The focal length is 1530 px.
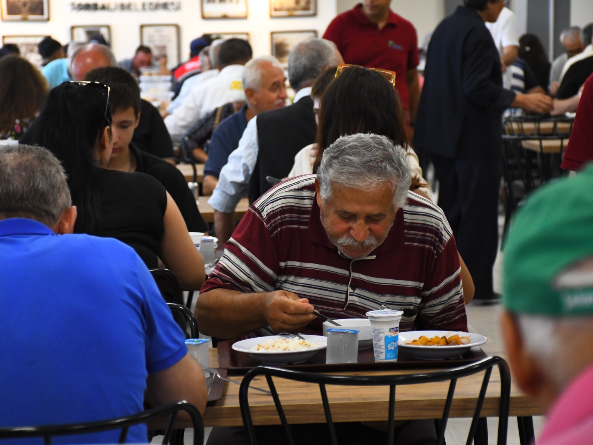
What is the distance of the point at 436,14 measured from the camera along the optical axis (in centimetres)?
2948

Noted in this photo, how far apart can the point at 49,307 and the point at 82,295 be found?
74 millimetres

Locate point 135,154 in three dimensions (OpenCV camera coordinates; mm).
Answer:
(-717, -303, 6799)

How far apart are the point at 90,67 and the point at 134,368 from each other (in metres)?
7.09

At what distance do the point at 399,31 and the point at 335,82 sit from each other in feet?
18.0

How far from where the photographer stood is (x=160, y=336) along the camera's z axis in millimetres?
3092

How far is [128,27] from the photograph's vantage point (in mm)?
26883

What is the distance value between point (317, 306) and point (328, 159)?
43cm

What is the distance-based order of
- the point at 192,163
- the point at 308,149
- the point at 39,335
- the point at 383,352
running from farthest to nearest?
the point at 192,163
the point at 308,149
the point at 383,352
the point at 39,335

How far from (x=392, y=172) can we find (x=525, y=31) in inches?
933

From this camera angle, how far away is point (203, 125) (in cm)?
1201

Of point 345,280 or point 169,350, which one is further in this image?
point 345,280

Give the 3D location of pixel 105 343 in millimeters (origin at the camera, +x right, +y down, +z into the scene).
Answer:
(-352, 223, 2821)

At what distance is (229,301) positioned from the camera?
4.16m

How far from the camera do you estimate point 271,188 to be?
438 centimetres

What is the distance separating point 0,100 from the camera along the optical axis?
880cm

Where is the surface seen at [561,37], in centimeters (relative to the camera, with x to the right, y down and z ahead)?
(317, -221, 1837)

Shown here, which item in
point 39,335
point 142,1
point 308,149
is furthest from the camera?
point 142,1

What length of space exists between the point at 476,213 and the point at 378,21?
1728 mm

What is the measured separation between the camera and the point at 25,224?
3025mm

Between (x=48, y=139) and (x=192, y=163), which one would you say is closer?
(x=48, y=139)

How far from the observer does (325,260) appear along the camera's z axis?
424 centimetres
